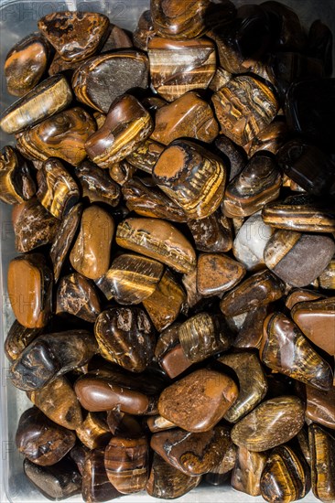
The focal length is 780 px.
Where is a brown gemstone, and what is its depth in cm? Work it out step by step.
Location: (198, 400)
Edge pixels: (160, 414), (236, 386)
Span in the image = √((236 − 160)² + (414 − 386)²) = 81 px
Physical span ≈ 2.6 cm
Distance = focal length × physical span ÷ span in the image = 780 × 2.6 ÷ 81 = 25.0 cm
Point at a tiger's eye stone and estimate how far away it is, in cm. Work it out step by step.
Location: (52, 358)
Edge pixels: (11, 379), (93, 337)
Span in the image = √((93 − 11)² + (379 − 337)²) = 92 px
Physical span ≈ 3.0 cm
Distance = focal length × physical span ÷ span in the image = 780 × 3.0 ÷ 92 = 25.4 cm
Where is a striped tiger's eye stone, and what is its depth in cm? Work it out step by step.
Location: (191, 177)
Edge pixels: (167, 147), (215, 209)
Span in the image = √((215 − 167)² + (209 − 147)²) = 78 px
Physical span ≈ 2.5 cm
Distance = focal length × physical span ÷ span in the image = 780 × 2.5 ÷ 78 = 25.0 cm
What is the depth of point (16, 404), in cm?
27.6
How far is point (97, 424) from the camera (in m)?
0.263
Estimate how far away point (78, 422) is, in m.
0.265
